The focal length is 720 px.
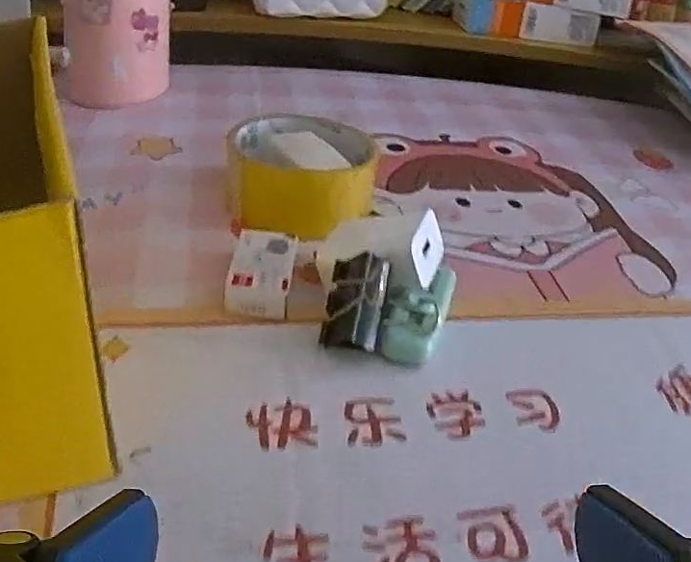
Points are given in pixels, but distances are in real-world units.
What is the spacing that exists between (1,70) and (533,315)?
1.026ft

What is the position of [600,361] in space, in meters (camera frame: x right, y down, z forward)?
(0.128, 0.040, 0.345)

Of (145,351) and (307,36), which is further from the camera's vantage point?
(307,36)

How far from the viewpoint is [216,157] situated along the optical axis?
48.0 centimetres

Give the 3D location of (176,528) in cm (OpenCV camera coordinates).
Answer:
(-6.1, 8.8, 24.2)

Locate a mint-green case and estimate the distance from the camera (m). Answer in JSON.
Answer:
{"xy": [416, 324], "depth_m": 0.326}

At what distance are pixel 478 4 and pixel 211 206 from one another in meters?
0.40

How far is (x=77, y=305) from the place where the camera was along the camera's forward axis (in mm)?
206

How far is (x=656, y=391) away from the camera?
330 mm

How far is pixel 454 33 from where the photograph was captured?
67.2 cm

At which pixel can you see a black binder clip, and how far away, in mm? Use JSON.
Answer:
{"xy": [358, 300], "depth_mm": 314}

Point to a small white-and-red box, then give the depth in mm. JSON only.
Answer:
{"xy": [262, 276], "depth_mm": 346}

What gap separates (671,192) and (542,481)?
34.4 centimetres

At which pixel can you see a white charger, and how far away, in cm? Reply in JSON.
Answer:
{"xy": [416, 247], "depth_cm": 33.6}

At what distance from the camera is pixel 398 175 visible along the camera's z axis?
48.6cm

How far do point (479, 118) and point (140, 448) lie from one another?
0.43 meters

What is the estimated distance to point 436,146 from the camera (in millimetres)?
534

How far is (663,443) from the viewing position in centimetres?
30.2

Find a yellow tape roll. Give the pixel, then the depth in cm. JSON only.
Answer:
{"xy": [300, 185], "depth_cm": 38.8}

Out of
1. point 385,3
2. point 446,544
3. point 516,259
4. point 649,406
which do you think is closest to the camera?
point 446,544

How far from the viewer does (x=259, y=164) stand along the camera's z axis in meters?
0.39

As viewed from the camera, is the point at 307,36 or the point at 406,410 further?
the point at 307,36

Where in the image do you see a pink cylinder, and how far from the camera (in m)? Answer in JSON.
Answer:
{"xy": [117, 2], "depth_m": 0.488}
